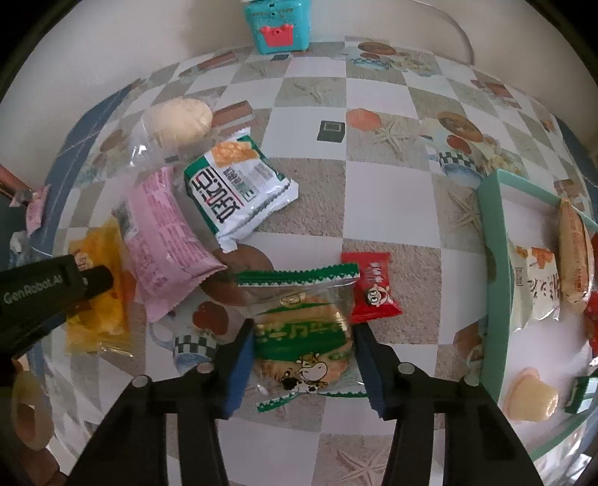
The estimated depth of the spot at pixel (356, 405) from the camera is 11.2cm.
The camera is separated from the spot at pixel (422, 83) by 16.9cm.
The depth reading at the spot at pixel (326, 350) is 10.0cm.
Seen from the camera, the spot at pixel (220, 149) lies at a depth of 13.0cm.
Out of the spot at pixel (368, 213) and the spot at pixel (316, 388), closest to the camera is the spot at pixel (316, 388).
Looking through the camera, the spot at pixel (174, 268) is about 11.0cm away.
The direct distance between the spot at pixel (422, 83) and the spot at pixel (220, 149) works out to 22.7cm.
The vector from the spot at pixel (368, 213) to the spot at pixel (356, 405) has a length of 11.7cm.
